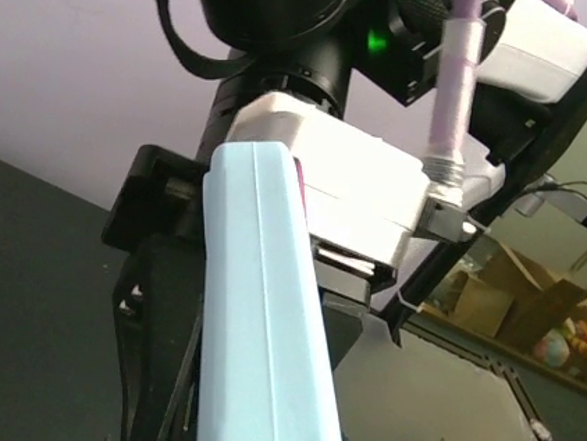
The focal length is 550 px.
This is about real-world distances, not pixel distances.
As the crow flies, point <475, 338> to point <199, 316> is 3.241 m.
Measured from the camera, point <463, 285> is 3.039 m away.
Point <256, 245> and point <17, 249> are 0.542 m apart.
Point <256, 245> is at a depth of 0.084 m.
